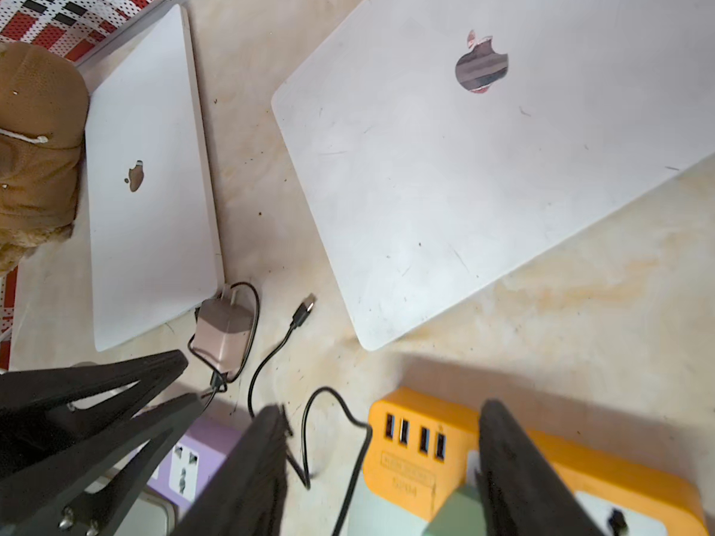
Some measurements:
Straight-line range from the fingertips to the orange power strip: 14.5 cm.
